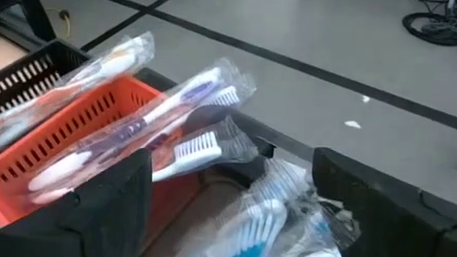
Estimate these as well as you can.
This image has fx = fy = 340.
**After a horizontal flip (left swapped with right), which half of the image would the part of the orange basket at (116, 98) be in, left or right?**
right

**If I add a logo on one half, which half keeps it off the part of the orange basket at (116, 98), left or right?**
right

